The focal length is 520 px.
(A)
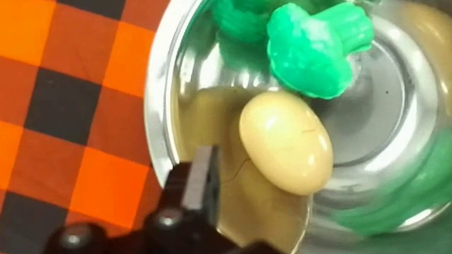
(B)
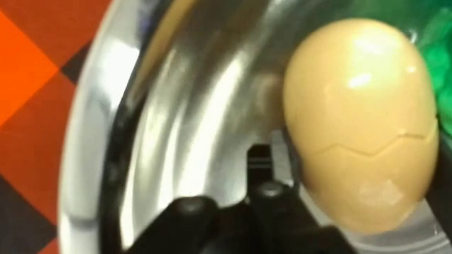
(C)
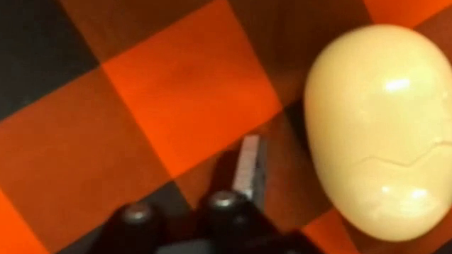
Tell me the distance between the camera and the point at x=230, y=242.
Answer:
110 mm.
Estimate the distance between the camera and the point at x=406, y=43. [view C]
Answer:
134 mm.
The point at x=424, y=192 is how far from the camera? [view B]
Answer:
144 mm.
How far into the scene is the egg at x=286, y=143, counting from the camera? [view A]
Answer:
270 mm.
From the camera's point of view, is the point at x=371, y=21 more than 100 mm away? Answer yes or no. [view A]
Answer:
Yes.
